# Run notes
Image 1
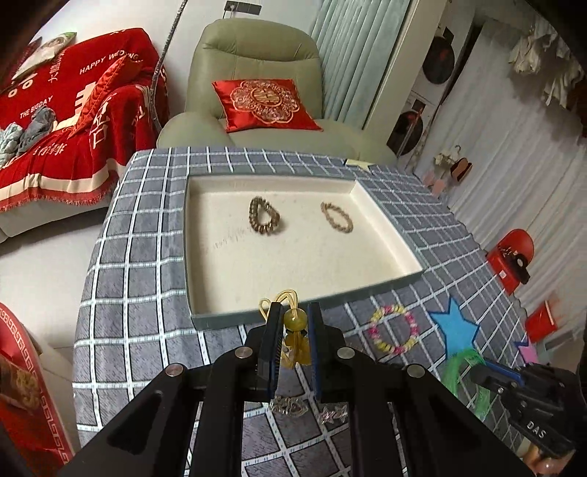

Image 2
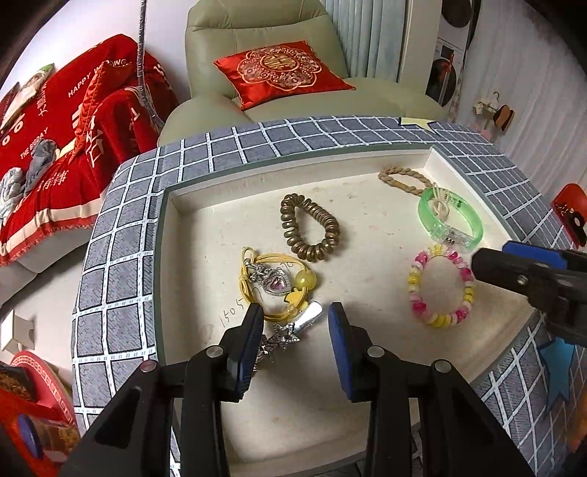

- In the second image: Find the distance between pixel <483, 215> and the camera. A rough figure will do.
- 7 inches
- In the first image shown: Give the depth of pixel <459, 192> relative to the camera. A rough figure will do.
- 73 inches
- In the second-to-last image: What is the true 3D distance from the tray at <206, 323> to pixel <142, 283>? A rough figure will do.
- 4 inches
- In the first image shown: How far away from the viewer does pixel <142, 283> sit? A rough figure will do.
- 8 inches
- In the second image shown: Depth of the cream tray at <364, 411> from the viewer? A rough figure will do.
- 4 inches
